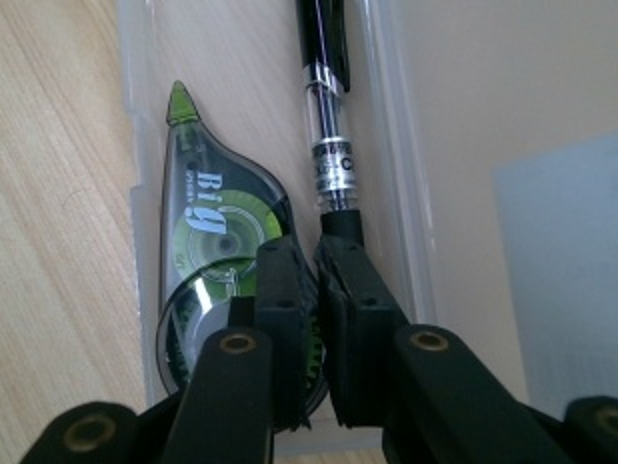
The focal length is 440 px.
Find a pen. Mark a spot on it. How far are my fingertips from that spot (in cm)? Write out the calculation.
Where the fingertips would meet: pixel (303, 265), depth ≈ 11.2 cm
Pen: pixel (321, 35), depth ≈ 13.2 cm
Ahead = object depth − fingertip depth = 13.2 − 11.2 = 2.0 cm
Right of the fingertips ≈ 0.7 cm
Down from the fingertips ≈ -6.9 cm
Total distance = √(ahead² + right² + down²) = √(2.0² + 0.7² + (-6.9)²) = 7.2 cm
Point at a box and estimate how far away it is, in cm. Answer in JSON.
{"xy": [521, 103], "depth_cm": 13.8}
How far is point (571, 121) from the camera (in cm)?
13.8
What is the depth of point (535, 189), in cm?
13.5
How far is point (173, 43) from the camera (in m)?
0.14
